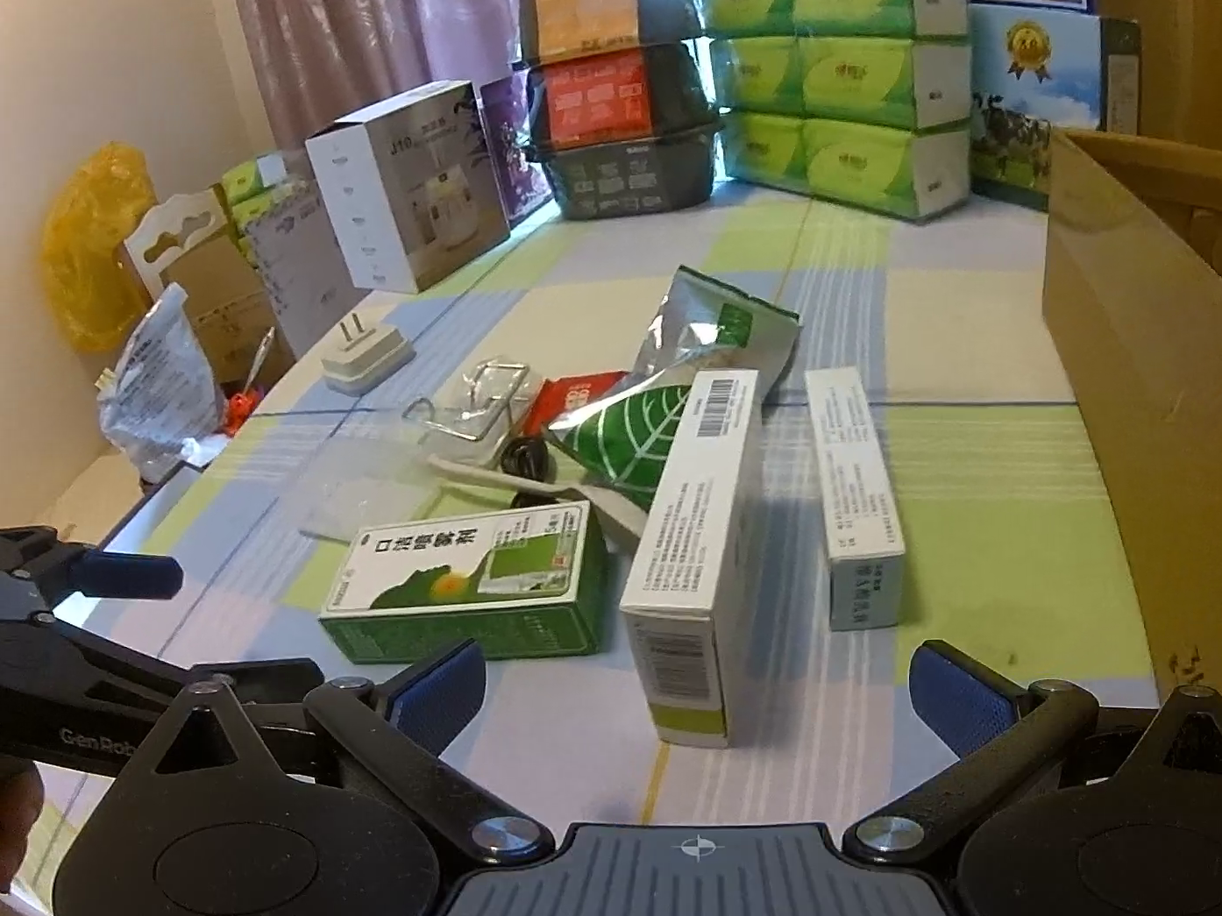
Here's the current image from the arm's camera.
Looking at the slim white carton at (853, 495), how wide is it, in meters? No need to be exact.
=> 0.03
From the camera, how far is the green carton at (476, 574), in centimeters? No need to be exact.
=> 25
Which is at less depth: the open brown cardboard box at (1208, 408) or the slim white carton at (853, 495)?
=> open brown cardboard box
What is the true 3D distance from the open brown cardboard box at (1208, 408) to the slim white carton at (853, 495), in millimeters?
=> 132
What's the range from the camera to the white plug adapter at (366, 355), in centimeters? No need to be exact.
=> 44
